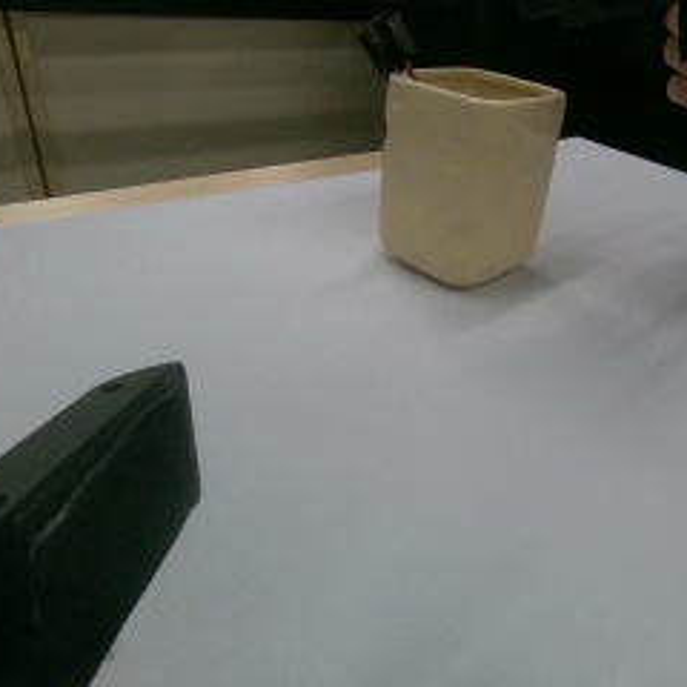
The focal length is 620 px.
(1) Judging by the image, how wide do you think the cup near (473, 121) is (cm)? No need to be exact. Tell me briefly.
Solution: The cup near (473, 121): about 10cm.
